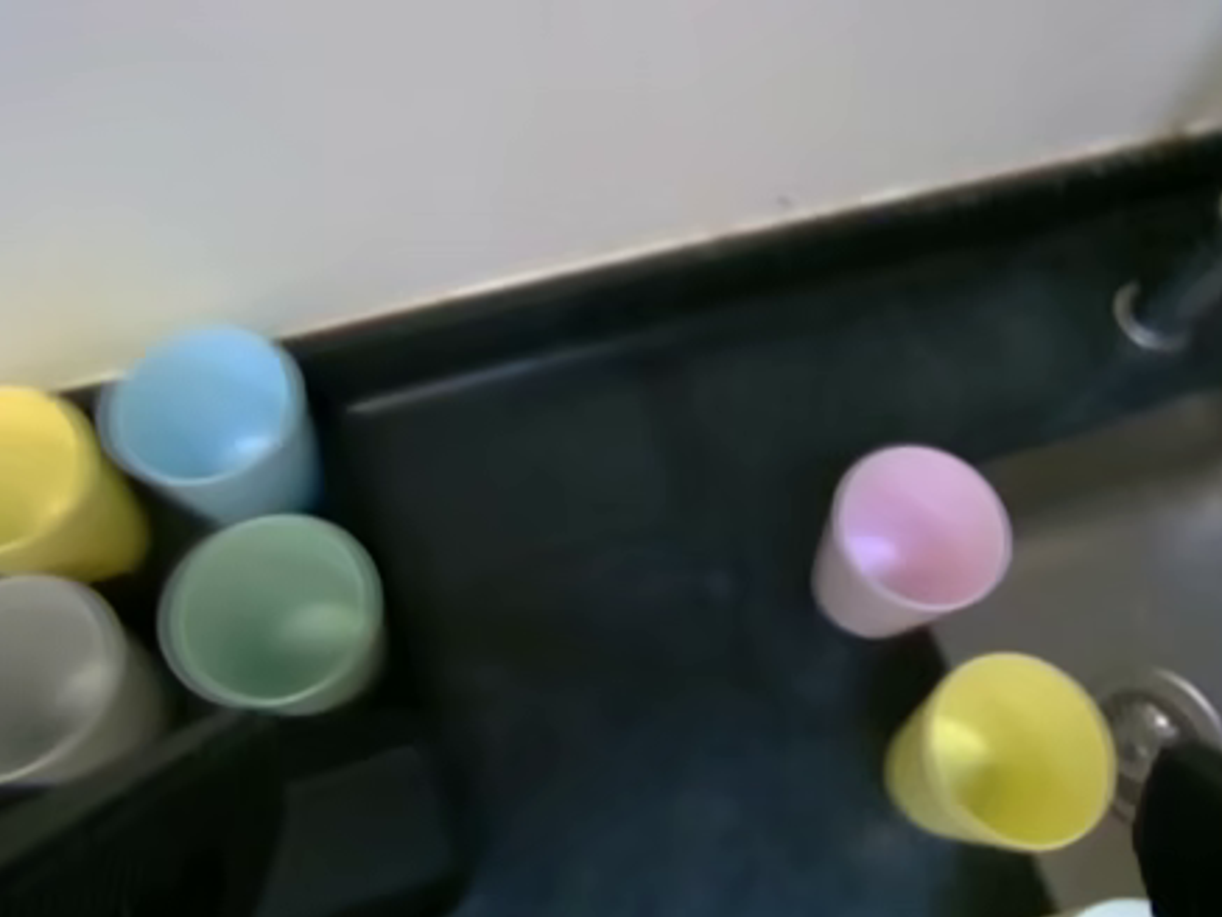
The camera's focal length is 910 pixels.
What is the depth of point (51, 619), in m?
0.36
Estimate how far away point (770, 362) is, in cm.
50.5
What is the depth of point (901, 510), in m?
0.42
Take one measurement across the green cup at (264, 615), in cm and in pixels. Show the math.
Physical span ≈ 8.2 cm
Endpoints: (157, 615), (384, 615)
Span in the image = 384 - 157 = 227 px
